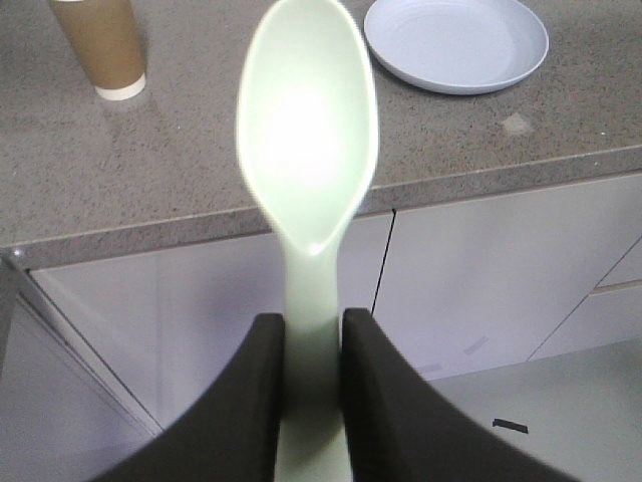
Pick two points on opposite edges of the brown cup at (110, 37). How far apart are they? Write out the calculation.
True size ~ 6.9 cm
Edge pixels: (76, 55), (135, 25)
Apparent size = sqrt((135 - 76)**2 + (55 - 25)**2) = 66 px
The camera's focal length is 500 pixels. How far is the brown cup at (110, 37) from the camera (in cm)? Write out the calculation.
Depth = focal length * true size / apparent size = 500 * 6.9 / 66 = 52.3 cm
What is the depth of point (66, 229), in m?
0.464
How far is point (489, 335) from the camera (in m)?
0.921
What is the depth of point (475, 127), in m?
0.552
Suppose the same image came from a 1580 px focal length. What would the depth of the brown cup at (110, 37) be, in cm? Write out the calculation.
Depth = focal length * true size / apparent size = 1580 * 6.9 / 66 = 165.2 cm
